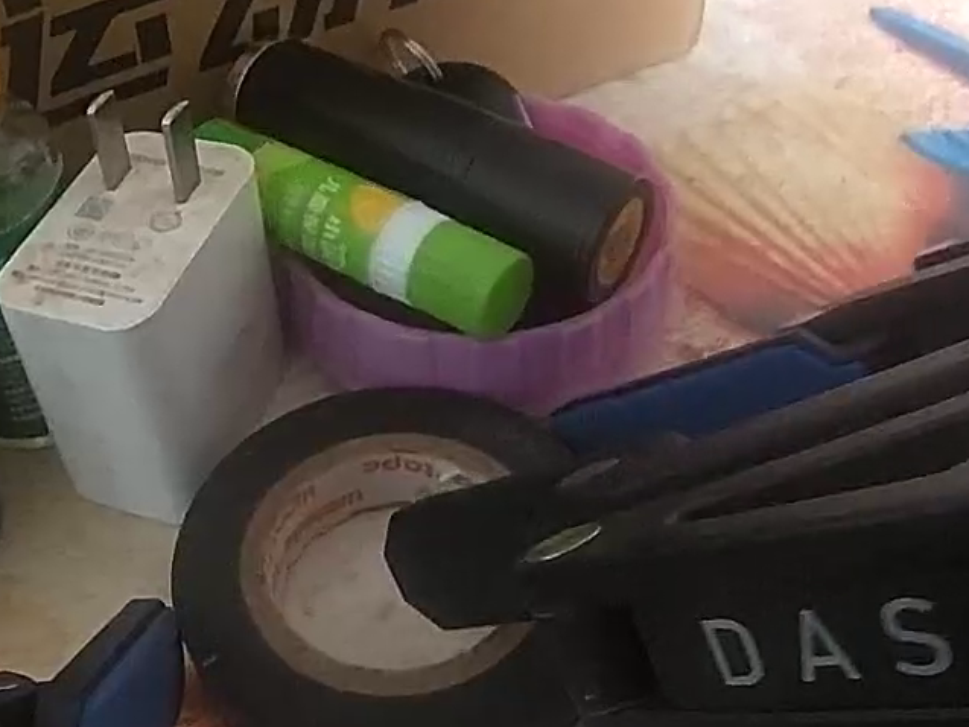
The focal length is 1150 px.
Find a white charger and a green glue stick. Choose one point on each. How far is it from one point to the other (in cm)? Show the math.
White charger: at (146, 332), depth ≈ 15.1 cm
Green glue stick: at (391, 242), depth ≈ 17.2 cm
Offset across the image ≈ 3.6 cm
Depth offset = 17.2 - 15.1 = 2.1 cm
Distance = √(offset across the image² + depth offset²) = √(3.6² + 2.1²) = 4.2 cm
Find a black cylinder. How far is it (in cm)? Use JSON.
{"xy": [440, 136], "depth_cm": 18.3}
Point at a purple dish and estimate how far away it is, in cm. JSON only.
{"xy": [618, 307], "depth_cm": 18.0}
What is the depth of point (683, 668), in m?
0.083
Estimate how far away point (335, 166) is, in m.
0.186
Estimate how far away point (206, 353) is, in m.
0.168
